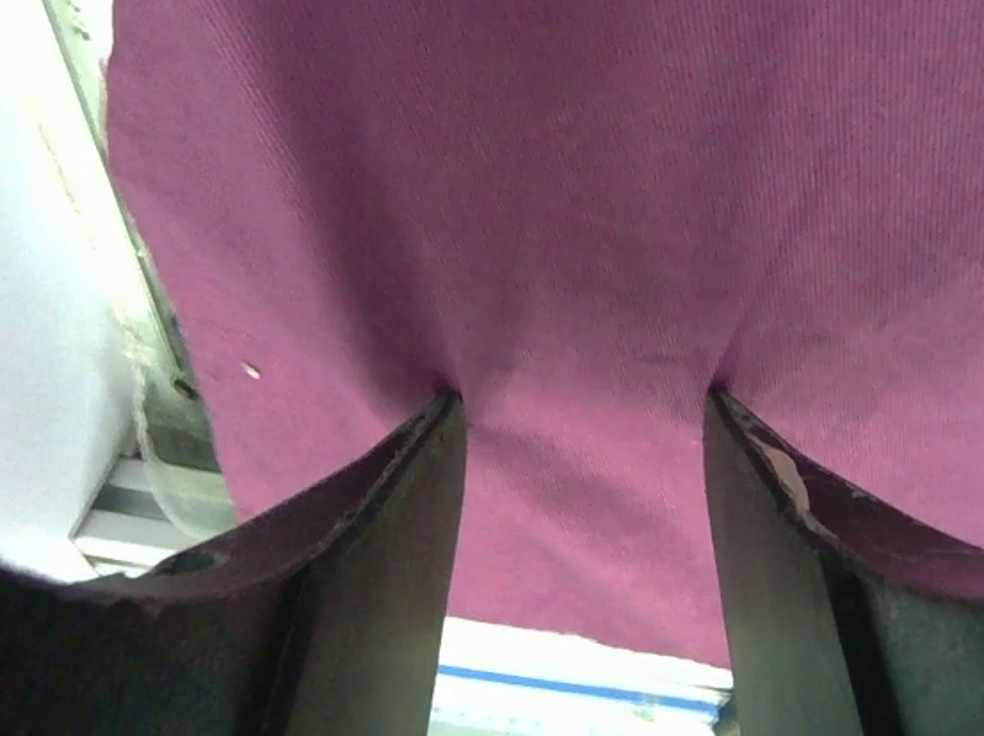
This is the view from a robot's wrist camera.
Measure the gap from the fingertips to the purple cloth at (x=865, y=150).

0.07 m in a straight line.

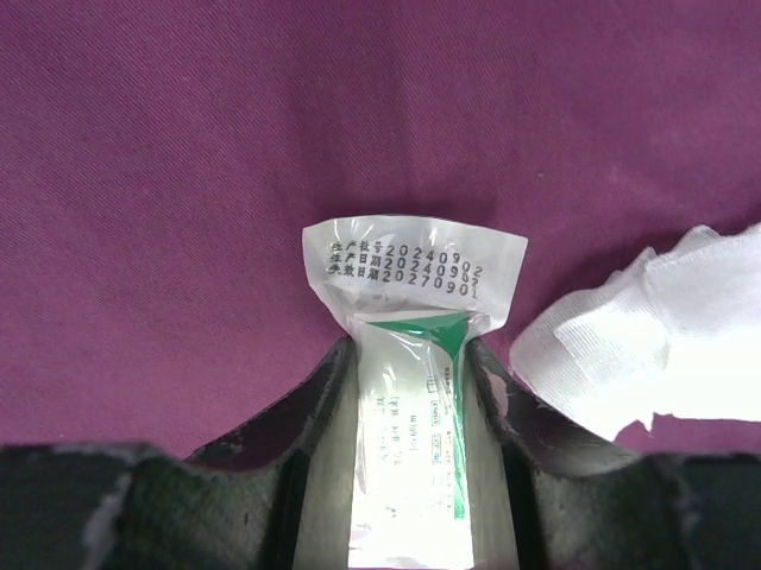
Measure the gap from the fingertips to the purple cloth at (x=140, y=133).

0.09 m in a straight line.

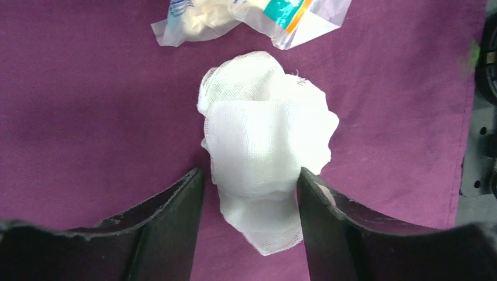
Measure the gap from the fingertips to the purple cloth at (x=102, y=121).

0.08 m in a straight line.

